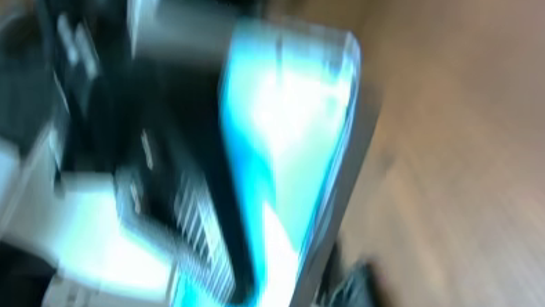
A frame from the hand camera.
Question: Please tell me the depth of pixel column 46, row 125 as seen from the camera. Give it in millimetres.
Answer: 250 millimetres

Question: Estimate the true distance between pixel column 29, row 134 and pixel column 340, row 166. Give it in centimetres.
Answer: 21.4 centimetres

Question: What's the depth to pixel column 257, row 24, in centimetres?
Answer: 16.8 centimetres

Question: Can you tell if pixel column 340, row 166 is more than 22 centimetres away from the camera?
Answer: no

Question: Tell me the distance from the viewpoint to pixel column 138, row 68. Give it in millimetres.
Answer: 158 millimetres

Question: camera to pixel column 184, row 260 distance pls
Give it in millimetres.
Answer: 147 millimetres

